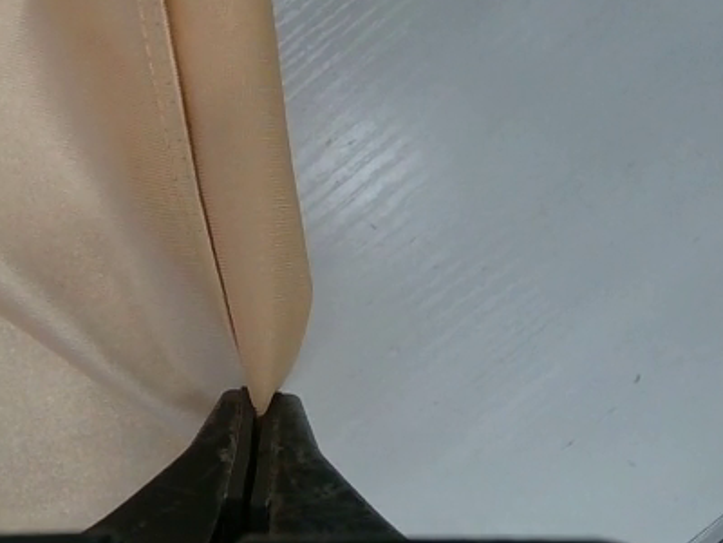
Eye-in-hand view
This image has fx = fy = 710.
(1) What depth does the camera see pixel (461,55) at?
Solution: approximately 18.7 cm
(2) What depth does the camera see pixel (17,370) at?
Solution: approximately 16.6 cm
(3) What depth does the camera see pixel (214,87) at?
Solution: approximately 16.5 cm
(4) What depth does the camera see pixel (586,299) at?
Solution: approximately 22.1 cm
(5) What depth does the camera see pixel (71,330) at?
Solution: approximately 16.8 cm
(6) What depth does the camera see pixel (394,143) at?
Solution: approximately 18.7 cm
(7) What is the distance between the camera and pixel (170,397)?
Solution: approximately 18.2 cm
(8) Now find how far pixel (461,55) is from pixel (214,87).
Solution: approximately 6.4 cm
